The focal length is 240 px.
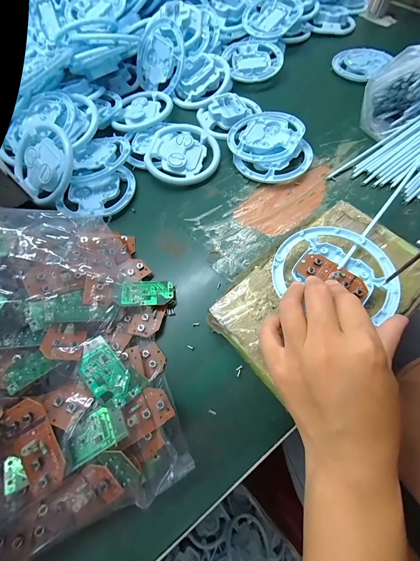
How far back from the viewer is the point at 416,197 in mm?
303

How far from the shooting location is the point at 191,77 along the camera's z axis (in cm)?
39.3

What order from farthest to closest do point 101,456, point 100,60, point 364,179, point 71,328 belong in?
point 100,60, point 364,179, point 71,328, point 101,456

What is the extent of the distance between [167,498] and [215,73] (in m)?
0.543

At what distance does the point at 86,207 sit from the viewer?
31.6 centimetres

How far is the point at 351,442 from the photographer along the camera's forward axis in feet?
0.455

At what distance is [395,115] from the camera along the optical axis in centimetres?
36.6

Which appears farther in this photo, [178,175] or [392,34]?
[392,34]

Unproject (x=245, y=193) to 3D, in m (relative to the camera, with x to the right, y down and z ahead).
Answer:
(0.047, -0.116, 0.321)

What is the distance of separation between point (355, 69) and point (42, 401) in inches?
25.25

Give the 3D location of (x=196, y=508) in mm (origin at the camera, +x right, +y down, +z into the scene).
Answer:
(-10, 174, 185)

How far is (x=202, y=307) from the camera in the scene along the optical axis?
25.5 cm

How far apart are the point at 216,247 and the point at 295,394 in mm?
176

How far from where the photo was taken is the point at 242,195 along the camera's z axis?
320 millimetres

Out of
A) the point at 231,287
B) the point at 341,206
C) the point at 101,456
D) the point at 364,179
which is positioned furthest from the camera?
the point at 364,179

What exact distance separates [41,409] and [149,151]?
322 mm

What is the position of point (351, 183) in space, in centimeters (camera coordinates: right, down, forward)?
(18.9, -12.9, 32.3)

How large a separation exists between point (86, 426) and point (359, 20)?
2.744 feet

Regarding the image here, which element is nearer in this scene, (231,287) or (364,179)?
(231,287)

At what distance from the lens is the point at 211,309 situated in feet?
0.760

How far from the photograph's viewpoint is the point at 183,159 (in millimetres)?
330

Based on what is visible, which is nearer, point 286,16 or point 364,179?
point 364,179

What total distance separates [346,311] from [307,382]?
0.054 m
